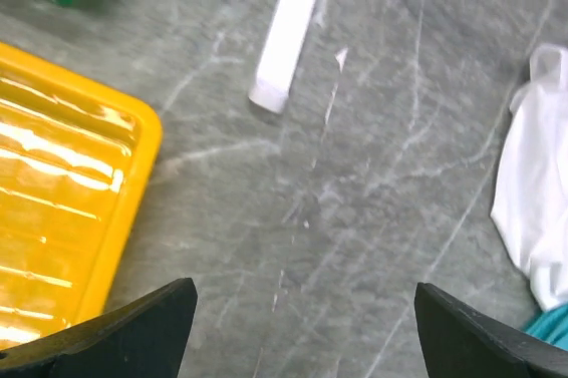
Distance from the fingertips to the cloth seen at 567,206: 42.8 cm.
